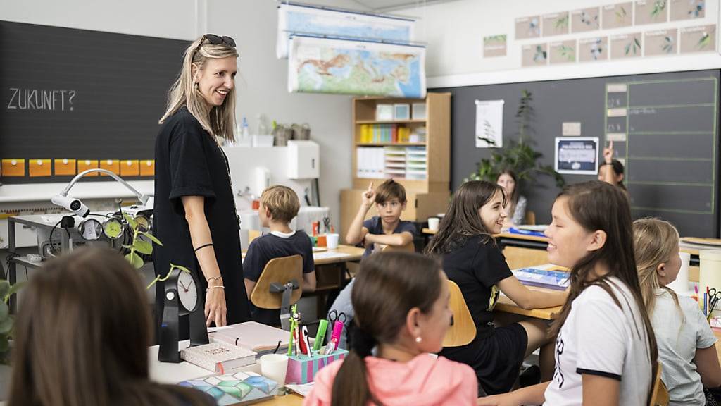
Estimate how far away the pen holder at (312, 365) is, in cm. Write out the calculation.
Opposite edges: (287, 362), (348, 353)
Real size ≈ 15.5 cm
Size in the image = √((348 - 287)² + (362 - 353)²) = 62 px
Focal length ≈ 740 px
Distance = focal length × real size / size in the image = 740 × 15.5 / 62 = 185.0 cm
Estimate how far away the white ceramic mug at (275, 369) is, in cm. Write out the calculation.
Opposite edges: (280, 354), (280, 386)
Real size ≈ 8.0 cm
Size in the image = 386 - 354 = 32 px
Distance = focal length × real size / size in the image = 740 × 8.0 / 32 = 185.0 cm
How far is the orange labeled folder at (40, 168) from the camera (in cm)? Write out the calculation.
Opposite edges: (28, 167), (52, 167)
Real size ≈ 19.1 cm
Size in the image = 52 - 28 = 24 px
Distance = focal length × real size / size in the image = 740 × 19.1 / 24 = 588.9 cm
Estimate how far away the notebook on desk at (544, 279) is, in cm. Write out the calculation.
Opposite edges: (512, 272), (569, 280)
Real size ≈ 27.5 cm
Size in the image = √((569 - 512)² + (280 - 272)²) = 58 px
Distance = focal length × real size / size in the image = 740 × 27.5 / 58 = 350.9 cm
